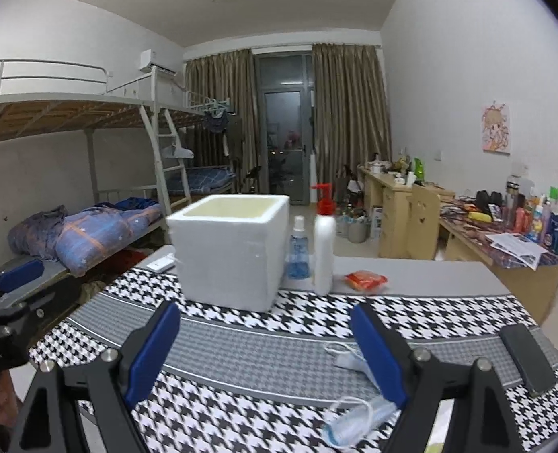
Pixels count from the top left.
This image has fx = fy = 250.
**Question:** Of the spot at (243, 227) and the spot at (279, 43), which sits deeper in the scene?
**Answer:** the spot at (279, 43)

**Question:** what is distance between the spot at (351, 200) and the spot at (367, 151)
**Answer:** approx. 0.99 meters

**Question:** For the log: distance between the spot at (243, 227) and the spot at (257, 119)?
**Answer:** approx. 3.81 meters

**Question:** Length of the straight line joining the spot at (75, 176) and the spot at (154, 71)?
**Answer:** approx. 1.32 meters

